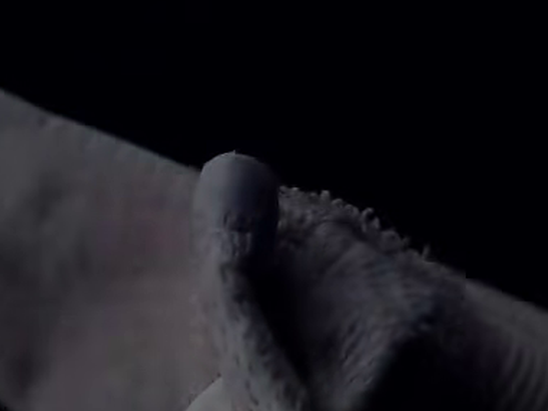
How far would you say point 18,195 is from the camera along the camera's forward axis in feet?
0.887

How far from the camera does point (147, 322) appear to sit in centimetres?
23.9

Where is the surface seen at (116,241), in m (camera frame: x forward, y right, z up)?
(0.255, -0.051, -0.011)

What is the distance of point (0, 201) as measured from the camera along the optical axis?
0.891 ft

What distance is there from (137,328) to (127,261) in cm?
2.4

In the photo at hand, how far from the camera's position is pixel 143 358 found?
0.766ft

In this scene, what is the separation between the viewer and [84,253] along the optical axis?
257mm

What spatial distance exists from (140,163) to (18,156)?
2.11 inches

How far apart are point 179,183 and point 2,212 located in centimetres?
7.1

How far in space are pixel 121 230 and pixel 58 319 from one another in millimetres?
37

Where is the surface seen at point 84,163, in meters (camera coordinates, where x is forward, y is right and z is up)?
(0.266, -0.065, 0.015)

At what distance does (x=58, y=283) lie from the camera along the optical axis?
257mm

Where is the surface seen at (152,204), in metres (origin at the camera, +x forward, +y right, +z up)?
(0.252, -0.039, 0.001)

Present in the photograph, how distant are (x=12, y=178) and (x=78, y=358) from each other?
7.3cm

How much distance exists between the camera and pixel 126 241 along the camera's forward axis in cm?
25.3

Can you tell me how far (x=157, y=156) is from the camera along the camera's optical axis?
25.6cm

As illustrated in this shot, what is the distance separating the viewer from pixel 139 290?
0.809 ft
